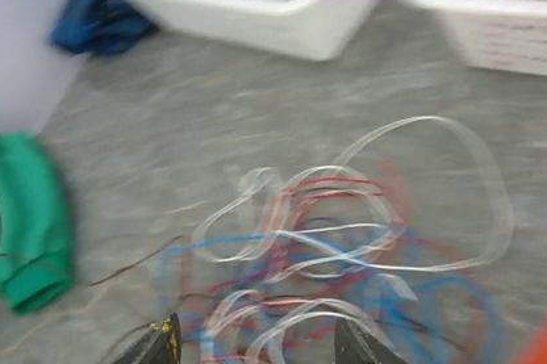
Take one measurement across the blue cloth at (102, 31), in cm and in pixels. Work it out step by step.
Real span ~ 9.4 cm
Edge pixels: (66, 4), (125, 49)
Apparent span = sqrt((125 - 66)**2 + (49 - 4)**2) = 74 px
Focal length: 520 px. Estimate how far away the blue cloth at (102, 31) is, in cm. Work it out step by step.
Distance = focal length * real span / apparent span = 520 * 9.4 / 74 = 66.1 cm
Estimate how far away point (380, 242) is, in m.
0.420
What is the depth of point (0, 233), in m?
0.549
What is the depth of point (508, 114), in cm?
42.4
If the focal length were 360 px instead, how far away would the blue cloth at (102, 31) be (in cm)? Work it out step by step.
Distance = focal length * real span / apparent span = 360 * 9.4 / 74 = 45.7 cm
